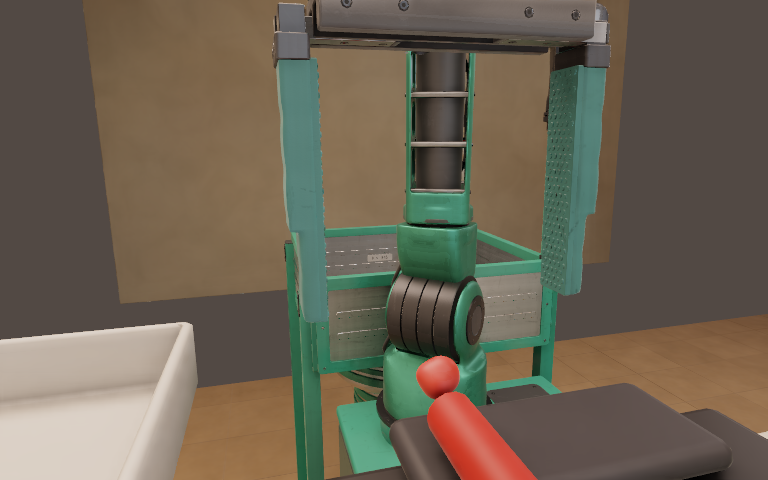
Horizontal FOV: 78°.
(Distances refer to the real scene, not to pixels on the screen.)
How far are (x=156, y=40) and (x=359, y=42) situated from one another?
4.00 m

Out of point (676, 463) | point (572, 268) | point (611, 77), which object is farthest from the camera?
point (611, 77)

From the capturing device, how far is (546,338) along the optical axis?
921 millimetres

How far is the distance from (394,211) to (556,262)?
4.02 metres

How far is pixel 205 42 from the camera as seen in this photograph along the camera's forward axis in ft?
11.96

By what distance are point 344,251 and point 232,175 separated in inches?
114.37

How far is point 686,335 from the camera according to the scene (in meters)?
3.05

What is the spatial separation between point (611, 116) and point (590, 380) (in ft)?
10.33

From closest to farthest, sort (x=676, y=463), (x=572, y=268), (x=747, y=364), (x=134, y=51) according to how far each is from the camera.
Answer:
(x=572, y=268) → (x=676, y=463) → (x=747, y=364) → (x=134, y=51)

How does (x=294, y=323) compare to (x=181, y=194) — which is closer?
(x=294, y=323)

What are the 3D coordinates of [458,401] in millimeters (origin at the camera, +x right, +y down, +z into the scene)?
(43, 94, 275)

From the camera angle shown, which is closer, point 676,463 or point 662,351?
point 676,463

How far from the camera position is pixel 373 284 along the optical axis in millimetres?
808

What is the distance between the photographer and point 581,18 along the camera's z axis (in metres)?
0.22

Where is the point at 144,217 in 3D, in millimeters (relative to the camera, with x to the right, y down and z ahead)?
(-1897, -178, 3757)

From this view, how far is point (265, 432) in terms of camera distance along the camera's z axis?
81.38 inches

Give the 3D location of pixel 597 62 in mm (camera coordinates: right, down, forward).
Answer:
(106, -88, 235)

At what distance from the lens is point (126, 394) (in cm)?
54.1

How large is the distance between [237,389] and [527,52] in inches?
98.25

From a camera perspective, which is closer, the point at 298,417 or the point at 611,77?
the point at 298,417

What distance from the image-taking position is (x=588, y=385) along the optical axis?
243.3 cm

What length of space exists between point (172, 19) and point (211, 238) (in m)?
1.69

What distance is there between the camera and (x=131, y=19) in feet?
11.46
